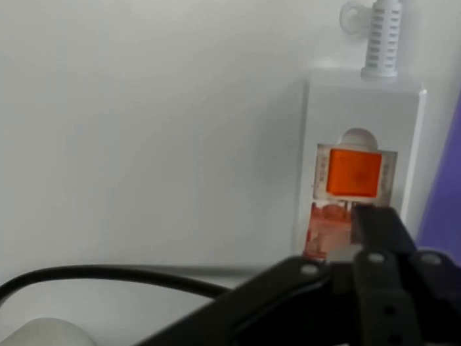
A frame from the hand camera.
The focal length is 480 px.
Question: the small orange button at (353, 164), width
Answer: The small orange button at (353, 164): about 2.1 centimetres.

